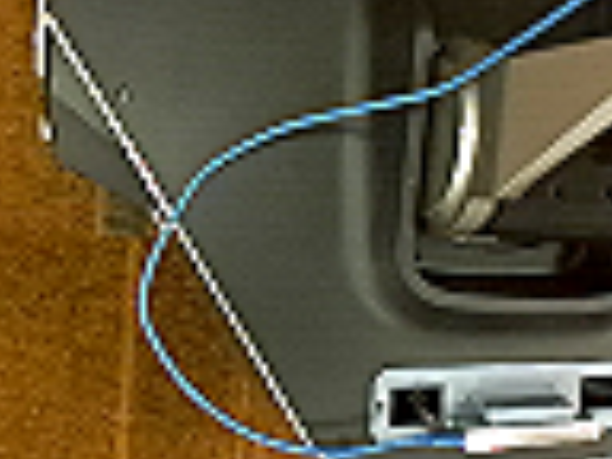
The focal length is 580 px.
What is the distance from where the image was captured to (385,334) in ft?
1.31

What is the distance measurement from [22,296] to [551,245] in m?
0.56

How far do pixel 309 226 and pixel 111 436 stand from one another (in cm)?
46.1

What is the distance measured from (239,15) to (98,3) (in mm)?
83

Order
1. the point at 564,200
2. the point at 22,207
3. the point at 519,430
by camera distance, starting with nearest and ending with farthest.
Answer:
the point at 564,200, the point at 519,430, the point at 22,207

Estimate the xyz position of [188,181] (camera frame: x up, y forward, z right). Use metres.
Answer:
(0.030, 0.380, -0.073)

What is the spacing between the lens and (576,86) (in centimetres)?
25.6

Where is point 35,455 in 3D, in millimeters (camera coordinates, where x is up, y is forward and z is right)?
(-260, 695, -307)

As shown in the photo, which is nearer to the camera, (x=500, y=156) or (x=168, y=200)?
(x=500, y=156)

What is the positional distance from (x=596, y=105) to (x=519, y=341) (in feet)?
0.74

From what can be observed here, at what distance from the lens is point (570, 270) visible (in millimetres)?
462

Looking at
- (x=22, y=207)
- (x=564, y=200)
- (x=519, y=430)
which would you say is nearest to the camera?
(x=564, y=200)

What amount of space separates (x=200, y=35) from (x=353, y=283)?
189 mm

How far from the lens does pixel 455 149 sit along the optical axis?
0.33 m

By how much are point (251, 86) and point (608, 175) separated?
0.749 ft

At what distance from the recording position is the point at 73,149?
0.41m

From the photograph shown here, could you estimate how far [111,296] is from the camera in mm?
688

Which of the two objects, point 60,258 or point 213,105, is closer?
point 213,105

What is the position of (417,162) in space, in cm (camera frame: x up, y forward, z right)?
(4.2, 35.9, 7.0)

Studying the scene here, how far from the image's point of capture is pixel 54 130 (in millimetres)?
411

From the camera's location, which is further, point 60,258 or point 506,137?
point 60,258

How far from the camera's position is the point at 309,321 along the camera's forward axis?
1.288 ft

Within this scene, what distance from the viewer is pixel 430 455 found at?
40.1 cm
